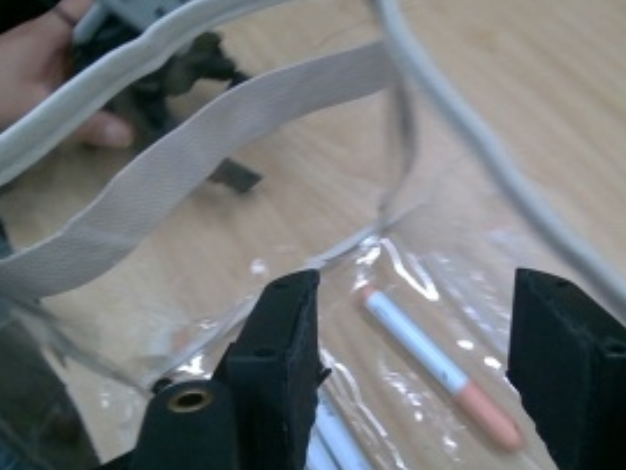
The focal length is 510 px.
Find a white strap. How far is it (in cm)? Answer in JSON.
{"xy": [309, 86], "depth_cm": 22.1}
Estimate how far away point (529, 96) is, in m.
0.418
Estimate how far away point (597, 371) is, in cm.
7.2
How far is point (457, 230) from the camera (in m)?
0.362
